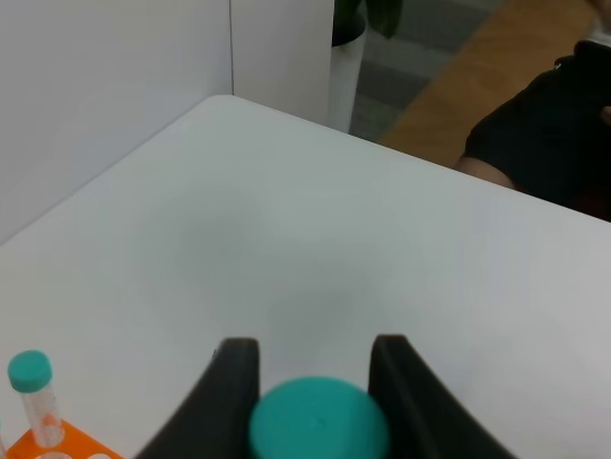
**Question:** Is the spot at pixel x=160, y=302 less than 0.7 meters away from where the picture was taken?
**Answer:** yes

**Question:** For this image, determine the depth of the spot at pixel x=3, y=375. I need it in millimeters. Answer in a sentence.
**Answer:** Looking through the camera, the spot at pixel x=3, y=375 is about 438 millimeters away.

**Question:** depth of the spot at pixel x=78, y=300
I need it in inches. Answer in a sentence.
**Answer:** The distance between the lens and the spot at pixel x=78, y=300 is 19.3 inches.

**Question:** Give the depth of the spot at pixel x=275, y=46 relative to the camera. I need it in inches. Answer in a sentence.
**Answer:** The spot at pixel x=275, y=46 has a depth from the camera of 32.8 inches.

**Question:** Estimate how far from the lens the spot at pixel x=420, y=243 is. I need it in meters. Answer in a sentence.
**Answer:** The distance between the lens and the spot at pixel x=420, y=243 is 0.570 meters.

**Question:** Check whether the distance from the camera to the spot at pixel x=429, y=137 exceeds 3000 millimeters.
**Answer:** no

